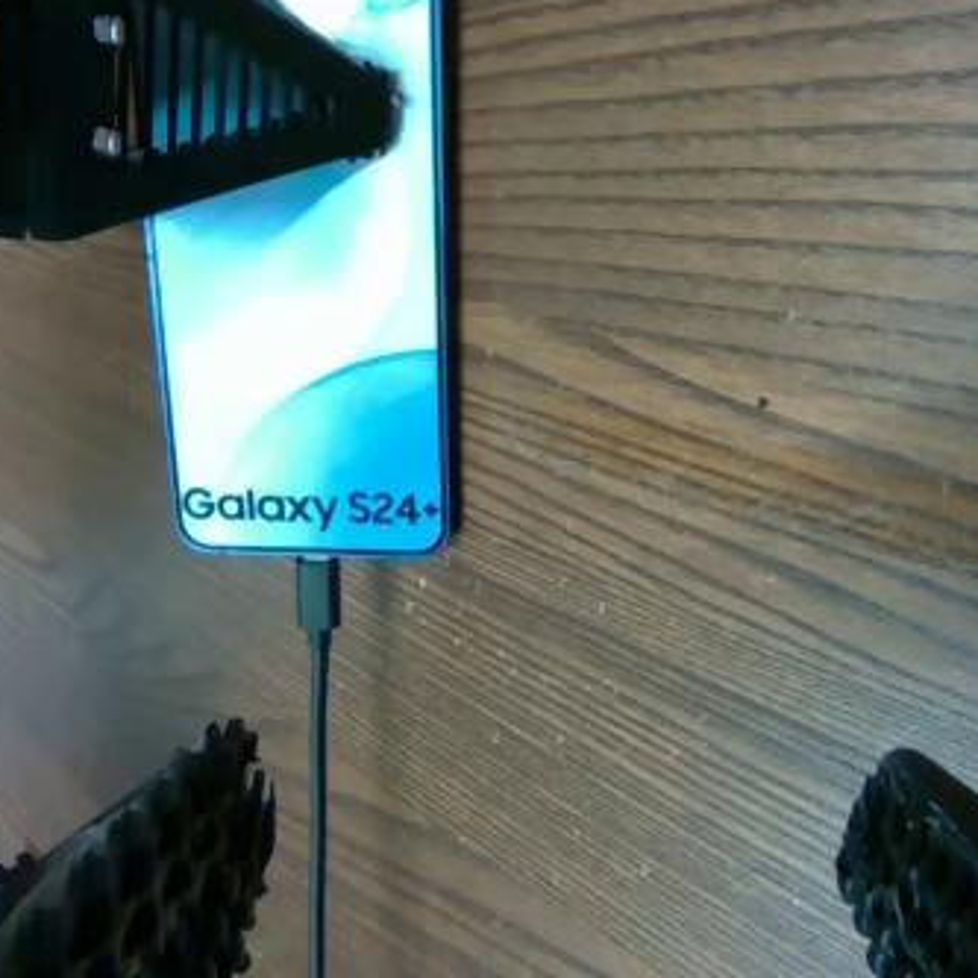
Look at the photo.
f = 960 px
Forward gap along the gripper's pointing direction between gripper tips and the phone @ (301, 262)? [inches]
about 6.6 inches
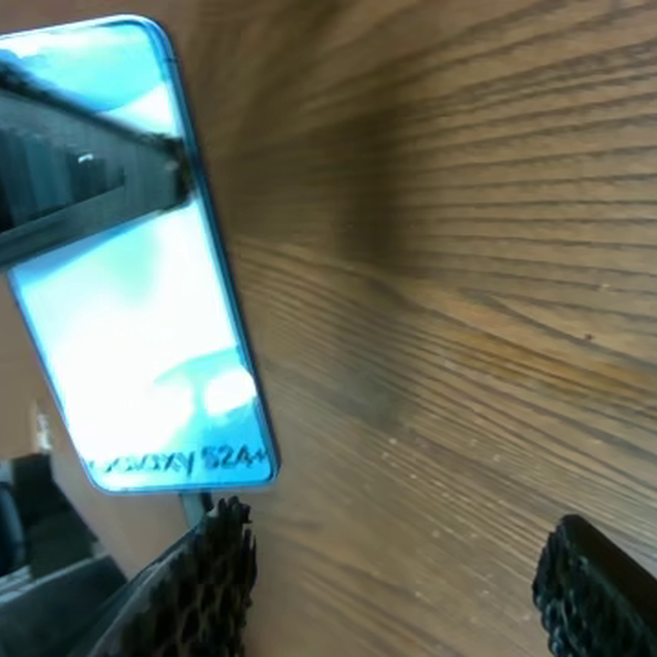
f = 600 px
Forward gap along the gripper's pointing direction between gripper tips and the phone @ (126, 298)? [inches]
about 4.2 inches
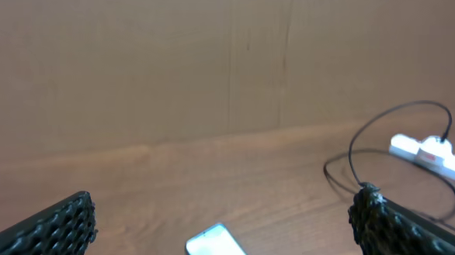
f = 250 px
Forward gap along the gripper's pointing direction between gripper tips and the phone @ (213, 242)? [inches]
about 8.1 inches
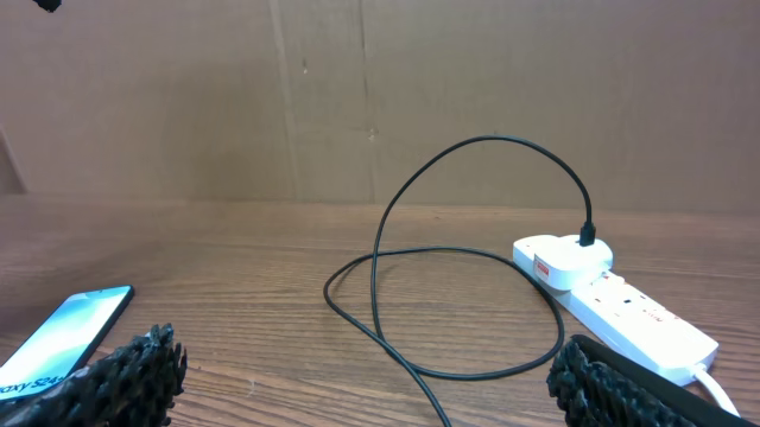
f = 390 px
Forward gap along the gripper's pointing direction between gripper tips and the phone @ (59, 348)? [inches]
about 8.4 inches
